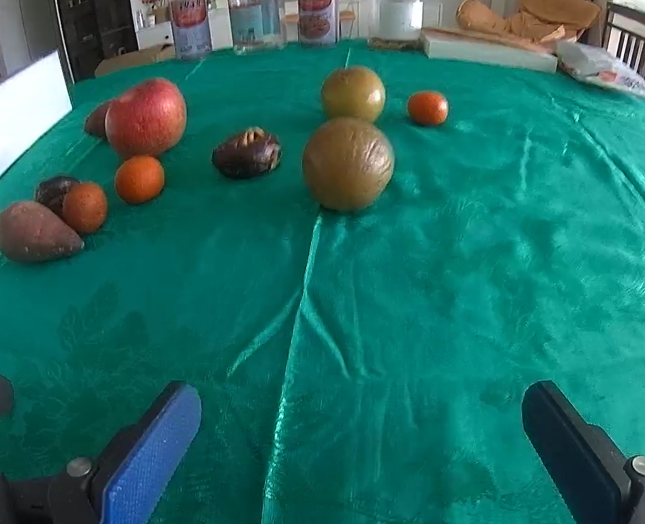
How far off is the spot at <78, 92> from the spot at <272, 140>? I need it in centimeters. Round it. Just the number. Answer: 56
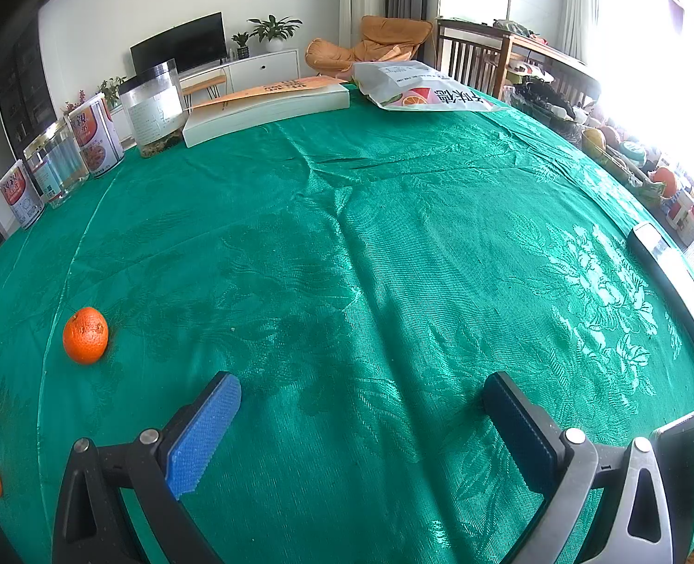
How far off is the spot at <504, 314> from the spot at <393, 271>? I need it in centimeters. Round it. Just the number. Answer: 6
